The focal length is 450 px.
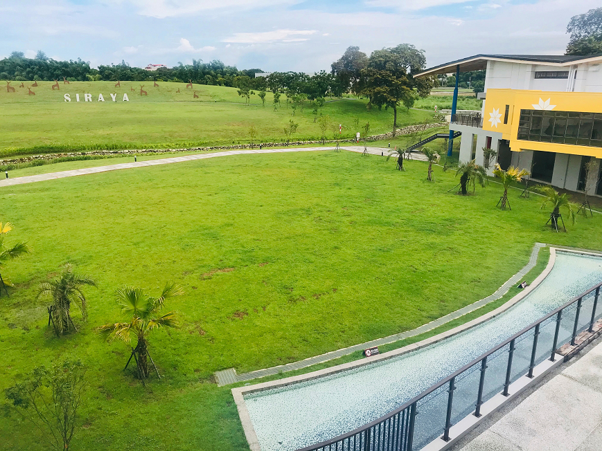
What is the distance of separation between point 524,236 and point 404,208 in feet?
19.0

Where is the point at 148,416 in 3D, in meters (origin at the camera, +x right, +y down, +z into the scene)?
(-2.83, 3.55, 8.44)

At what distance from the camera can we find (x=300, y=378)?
951 cm

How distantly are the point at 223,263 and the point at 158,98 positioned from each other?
68117mm

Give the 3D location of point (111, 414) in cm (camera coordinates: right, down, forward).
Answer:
(-354, 353, 846)

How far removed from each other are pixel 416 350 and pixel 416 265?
211 inches

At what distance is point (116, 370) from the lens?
32.1ft

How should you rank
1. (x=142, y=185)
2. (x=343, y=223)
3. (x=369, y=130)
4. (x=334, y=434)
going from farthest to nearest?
(x=369, y=130)
(x=142, y=185)
(x=343, y=223)
(x=334, y=434)

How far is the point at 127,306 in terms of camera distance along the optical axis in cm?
901

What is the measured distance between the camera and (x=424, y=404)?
6.88 metres

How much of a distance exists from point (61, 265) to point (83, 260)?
2.38 feet

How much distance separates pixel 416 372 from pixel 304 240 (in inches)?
349

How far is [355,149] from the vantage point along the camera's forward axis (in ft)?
139

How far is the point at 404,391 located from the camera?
9.10 meters

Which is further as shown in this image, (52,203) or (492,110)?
(492,110)

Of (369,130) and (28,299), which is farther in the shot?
(369,130)

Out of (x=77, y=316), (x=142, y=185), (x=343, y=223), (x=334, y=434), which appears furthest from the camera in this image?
(x=142, y=185)

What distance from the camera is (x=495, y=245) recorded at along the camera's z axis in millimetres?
17521

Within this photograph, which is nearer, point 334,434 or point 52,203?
point 334,434

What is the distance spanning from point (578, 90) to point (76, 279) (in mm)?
31124

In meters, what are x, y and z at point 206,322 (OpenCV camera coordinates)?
(-2.48, 2.55, 11.87)

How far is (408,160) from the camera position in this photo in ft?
122

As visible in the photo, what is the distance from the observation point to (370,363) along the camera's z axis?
10.1 metres
